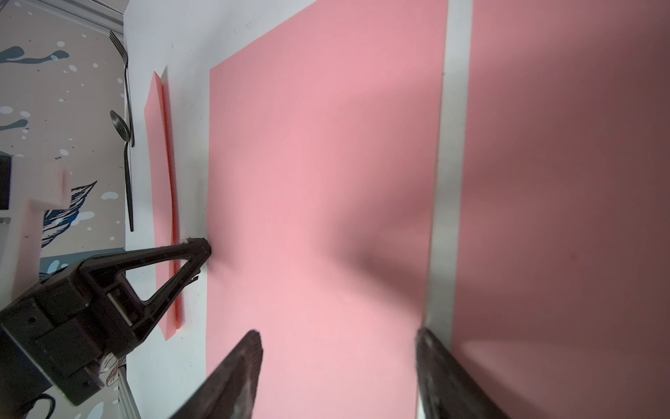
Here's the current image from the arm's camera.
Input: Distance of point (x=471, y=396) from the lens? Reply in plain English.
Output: Point (x=471, y=396) sits 6.8 centimeters from the camera.
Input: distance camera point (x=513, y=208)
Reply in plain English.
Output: Point (x=513, y=208) lies at roughly 7.8 centimeters from the camera.
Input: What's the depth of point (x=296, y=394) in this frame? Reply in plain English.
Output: By my estimate, point (x=296, y=394) is 14.7 centimeters from the camera.
